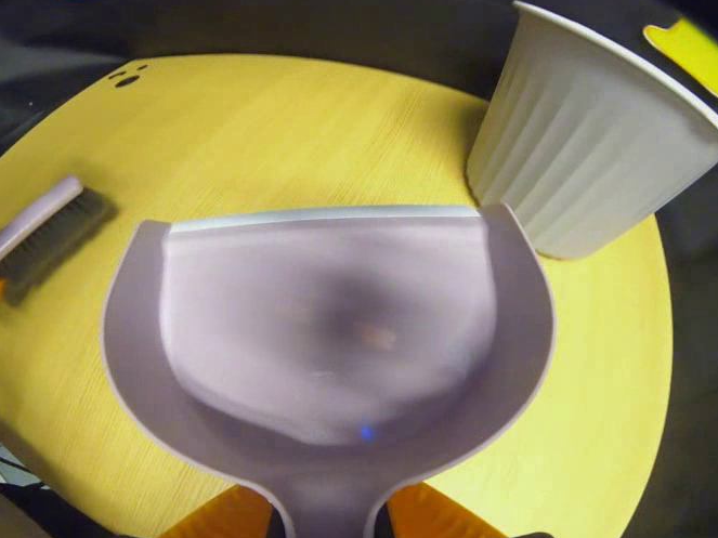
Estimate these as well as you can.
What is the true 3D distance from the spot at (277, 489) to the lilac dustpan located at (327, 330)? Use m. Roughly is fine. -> roughly 0.09 meters
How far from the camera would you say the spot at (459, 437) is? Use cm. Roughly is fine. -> roughly 12 centimeters
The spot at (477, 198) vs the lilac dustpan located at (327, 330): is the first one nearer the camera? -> nope
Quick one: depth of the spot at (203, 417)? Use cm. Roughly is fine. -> roughly 13 centimeters
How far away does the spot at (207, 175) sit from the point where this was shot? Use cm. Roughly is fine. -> roughly 25 centimeters
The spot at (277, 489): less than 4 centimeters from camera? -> nope
